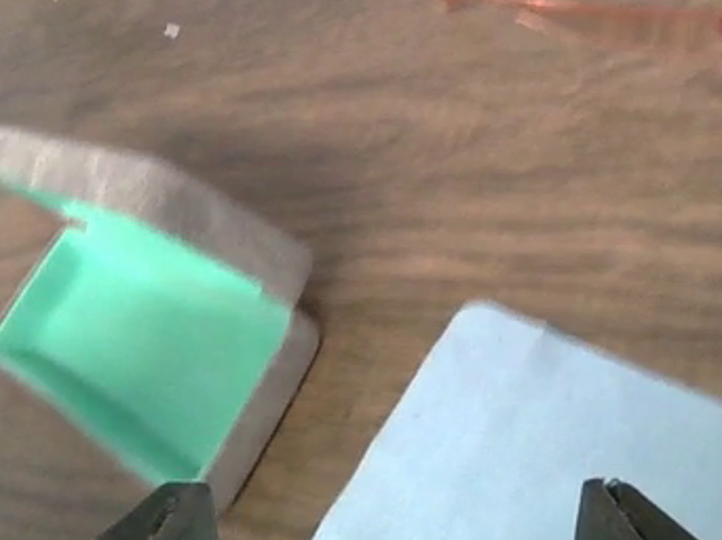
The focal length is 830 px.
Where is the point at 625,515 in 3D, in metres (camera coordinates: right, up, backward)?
(0.027, -0.025, -0.083)

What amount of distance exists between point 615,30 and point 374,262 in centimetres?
10.5

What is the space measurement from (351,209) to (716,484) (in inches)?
5.88

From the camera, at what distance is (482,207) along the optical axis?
0.249 metres

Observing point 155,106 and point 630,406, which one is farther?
point 155,106

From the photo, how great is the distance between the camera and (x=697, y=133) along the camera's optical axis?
21.7cm

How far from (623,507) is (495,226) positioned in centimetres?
16.2

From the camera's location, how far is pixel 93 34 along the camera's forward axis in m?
0.496

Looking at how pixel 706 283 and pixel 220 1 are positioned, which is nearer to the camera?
pixel 706 283

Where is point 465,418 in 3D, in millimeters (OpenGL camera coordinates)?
(27, -39, -216)

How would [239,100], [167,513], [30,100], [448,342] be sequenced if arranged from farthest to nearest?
[30,100] → [239,100] → [448,342] → [167,513]

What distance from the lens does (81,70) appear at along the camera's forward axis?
478 millimetres

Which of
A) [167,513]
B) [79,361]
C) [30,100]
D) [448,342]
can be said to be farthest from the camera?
[30,100]

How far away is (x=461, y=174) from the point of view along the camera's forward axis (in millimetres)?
260

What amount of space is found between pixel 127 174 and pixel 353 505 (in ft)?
0.346

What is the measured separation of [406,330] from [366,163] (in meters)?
0.074

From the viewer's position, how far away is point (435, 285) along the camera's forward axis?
0.244 meters

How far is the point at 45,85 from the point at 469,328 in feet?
1.218

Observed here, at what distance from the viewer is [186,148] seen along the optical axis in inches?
14.35

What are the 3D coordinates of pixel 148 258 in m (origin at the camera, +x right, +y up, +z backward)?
(-0.082, 0.005, -0.320)

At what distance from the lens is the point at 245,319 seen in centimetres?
28.1

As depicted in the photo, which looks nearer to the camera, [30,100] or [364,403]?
[364,403]

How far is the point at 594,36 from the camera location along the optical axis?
0.842 ft
